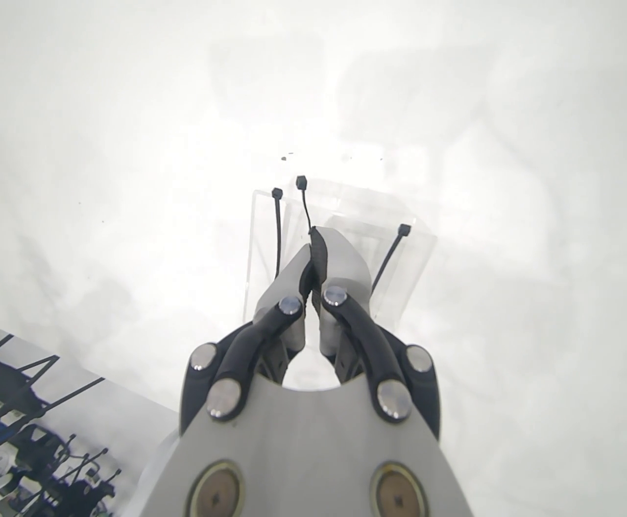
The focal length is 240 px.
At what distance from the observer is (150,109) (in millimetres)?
150

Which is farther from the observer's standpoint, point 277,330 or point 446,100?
point 446,100

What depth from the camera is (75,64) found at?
152mm

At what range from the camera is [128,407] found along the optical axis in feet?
6.80

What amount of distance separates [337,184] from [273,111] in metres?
0.06

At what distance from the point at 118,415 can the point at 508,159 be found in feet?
11.54

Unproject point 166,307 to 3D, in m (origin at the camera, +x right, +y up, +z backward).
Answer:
(-0.160, -0.062, -0.231)

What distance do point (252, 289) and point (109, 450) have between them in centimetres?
469.9

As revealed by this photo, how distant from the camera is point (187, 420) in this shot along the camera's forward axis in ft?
0.20

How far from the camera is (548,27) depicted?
89 millimetres

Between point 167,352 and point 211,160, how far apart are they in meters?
0.24

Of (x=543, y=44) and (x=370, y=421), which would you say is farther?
(x=543, y=44)

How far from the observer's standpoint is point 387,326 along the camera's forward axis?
0.17 meters

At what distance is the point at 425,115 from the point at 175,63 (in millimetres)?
152

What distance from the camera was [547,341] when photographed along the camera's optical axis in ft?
0.46

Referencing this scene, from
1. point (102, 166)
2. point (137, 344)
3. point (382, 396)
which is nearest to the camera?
point (382, 396)

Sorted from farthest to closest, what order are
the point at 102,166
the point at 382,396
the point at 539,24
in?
the point at 102,166 > the point at 539,24 > the point at 382,396

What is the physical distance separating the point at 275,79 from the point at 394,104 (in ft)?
0.22

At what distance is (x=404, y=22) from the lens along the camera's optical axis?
10.0 cm

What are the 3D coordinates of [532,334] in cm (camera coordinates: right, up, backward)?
(13.7, -5.5, -14.1)

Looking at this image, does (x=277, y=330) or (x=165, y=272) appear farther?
(x=165, y=272)

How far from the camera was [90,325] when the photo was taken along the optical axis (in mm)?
284

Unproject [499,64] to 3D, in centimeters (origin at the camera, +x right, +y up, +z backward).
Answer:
(8.1, 8.2, -9.8)
